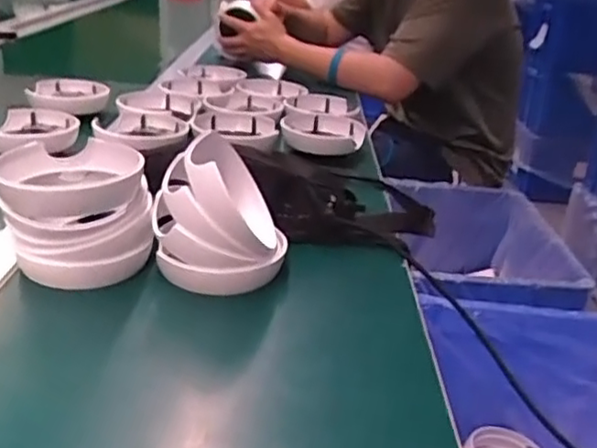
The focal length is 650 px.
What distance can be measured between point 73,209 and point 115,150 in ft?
0.295

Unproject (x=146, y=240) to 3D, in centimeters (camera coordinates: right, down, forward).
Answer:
(-13.0, 1.4, 56.2)

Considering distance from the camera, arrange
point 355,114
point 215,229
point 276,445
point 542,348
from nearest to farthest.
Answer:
point 276,445
point 215,229
point 542,348
point 355,114

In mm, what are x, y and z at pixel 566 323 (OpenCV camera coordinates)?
(367, 137, 883)

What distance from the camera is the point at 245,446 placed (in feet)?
1.286

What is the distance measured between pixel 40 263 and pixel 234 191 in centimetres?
18.5

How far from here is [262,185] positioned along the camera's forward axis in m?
0.639

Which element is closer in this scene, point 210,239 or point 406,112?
point 210,239

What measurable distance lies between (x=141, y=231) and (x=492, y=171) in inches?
45.90

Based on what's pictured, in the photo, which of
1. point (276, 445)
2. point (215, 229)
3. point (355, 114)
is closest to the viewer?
point (276, 445)

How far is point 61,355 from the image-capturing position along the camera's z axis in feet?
1.510

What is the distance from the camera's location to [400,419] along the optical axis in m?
0.440

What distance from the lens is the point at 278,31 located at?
137.3cm

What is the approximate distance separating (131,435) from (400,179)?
3.377ft

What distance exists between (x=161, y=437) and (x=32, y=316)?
17.8cm

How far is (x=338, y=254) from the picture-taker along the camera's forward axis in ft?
2.092

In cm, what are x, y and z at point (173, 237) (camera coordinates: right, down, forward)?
(-10.3, 1.1, 53.8)

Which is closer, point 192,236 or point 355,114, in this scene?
point 192,236

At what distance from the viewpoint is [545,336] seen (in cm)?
88.1

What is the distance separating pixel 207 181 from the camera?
509 millimetres

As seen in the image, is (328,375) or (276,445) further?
(328,375)

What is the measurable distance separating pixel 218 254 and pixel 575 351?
0.589 m

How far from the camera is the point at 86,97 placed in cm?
100.9
